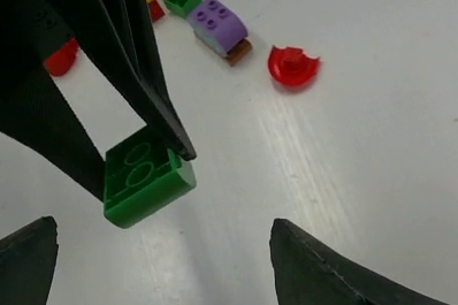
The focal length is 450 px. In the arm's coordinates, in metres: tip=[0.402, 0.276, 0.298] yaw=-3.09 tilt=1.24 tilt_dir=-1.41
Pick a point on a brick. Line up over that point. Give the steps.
Brick: pixel (149, 177)
Spot straight below the gripper: (276, 293)
Gap right in the picture ≈ -0.008 m
Gap up in the picture ≈ 0.020 m
Picture right, in the arm's axes = (cos(yaw), sin(yaw)) = (cos(-3.09), sin(-3.09)) = (-0.999, -0.052)
Picture up, in the arm's axes = (-sin(yaw), cos(yaw)) = (0.052, -0.999)
Move = gap right · picture right + gap up · picture up = -0.008 · (-0.999, -0.052) + 0.020 · (0.052, -0.999) = (0.009, -0.020) m
New position = tip + move = (0.402, 0.276) + (0.009, -0.020) = (0.411, 0.256) m
Length of the move = √(0.009² + (-0.020)²) = 0.022 m
Lined up already (within 0.02 m)? 0.022 ≥ 0.02, so no
